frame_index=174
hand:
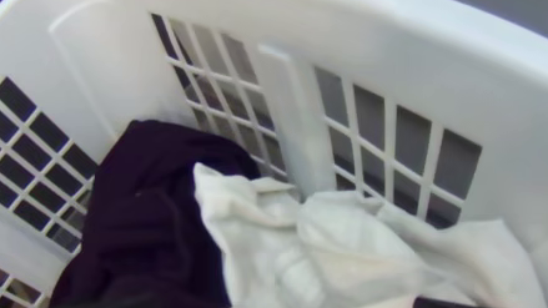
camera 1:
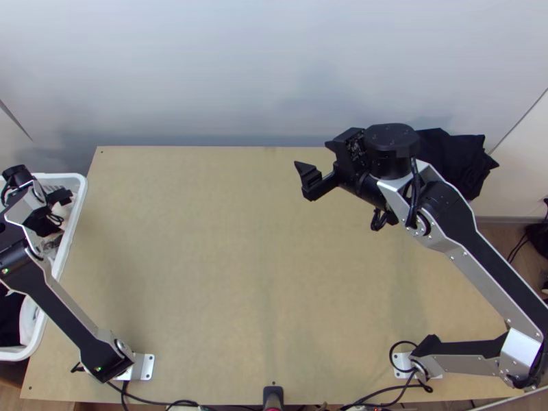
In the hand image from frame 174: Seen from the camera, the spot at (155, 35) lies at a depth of 27.4 centimetres.
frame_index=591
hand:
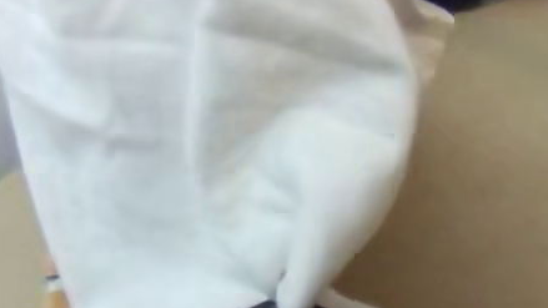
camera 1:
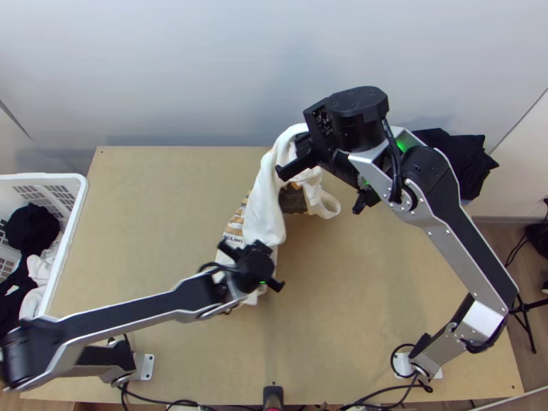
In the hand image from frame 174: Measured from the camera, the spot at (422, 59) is 15.3 centimetres away.
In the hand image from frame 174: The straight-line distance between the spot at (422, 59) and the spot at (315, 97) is 8.1 centimetres.
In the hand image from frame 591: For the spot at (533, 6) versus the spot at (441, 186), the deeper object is the spot at (533, 6).
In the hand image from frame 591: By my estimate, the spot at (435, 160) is 31.2 centimetres from the camera.
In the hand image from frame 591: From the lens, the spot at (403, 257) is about 25.8 centimetres away.
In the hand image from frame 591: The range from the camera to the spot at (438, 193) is 28.7 centimetres.
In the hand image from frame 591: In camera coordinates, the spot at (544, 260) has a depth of 22.8 centimetres.
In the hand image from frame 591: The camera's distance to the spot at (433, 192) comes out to 29.0 centimetres.
